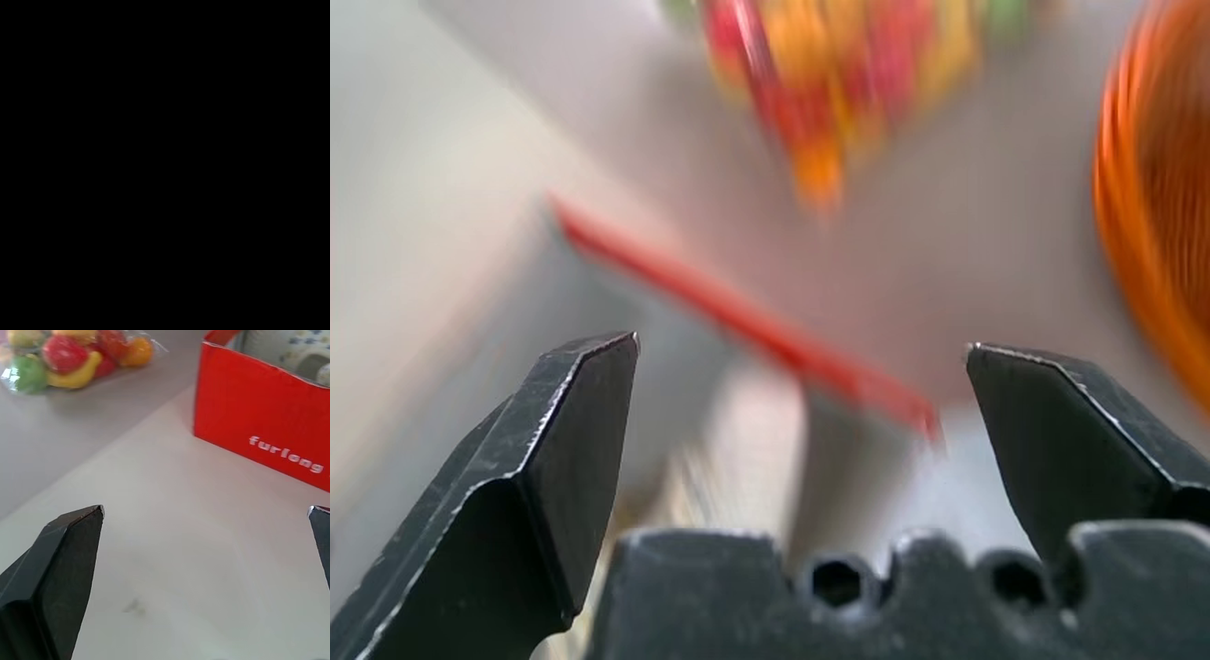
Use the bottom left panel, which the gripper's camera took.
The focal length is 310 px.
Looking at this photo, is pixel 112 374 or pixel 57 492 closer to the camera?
pixel 57 492

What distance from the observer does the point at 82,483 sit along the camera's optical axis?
0.23 m

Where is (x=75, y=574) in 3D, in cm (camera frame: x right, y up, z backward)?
(-2.2, -2.0, -7.8)

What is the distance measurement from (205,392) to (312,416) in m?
0.07

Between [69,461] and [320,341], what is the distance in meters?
0.22

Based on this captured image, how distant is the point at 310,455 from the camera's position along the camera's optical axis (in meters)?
0.20

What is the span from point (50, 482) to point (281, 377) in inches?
6.76

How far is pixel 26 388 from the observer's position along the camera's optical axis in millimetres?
258

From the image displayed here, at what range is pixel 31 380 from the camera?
257mm

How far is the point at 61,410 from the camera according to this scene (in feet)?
0.90

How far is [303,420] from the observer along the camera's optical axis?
189mm

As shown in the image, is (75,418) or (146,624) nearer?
(146,624)

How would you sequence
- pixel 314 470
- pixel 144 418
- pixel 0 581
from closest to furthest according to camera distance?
pixel 0 581
pixel 314 470
pixel 144 418

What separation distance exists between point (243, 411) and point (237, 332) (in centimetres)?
8.0

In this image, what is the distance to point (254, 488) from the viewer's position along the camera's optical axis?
8.70 inches

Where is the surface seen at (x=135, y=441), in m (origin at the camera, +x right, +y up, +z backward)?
(-0.023, 0.043, -0.250)

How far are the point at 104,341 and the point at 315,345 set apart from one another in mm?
178

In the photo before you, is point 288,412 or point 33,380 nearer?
point 288,412

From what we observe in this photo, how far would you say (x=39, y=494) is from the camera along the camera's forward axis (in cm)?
22.2

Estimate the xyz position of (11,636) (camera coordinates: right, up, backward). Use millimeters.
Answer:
(-30, -28, -60)

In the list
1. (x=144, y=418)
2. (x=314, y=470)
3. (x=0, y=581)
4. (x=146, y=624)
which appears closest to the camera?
(x=0, y=581)

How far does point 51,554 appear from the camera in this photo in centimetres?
6.9

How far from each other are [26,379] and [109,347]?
0.258 ft
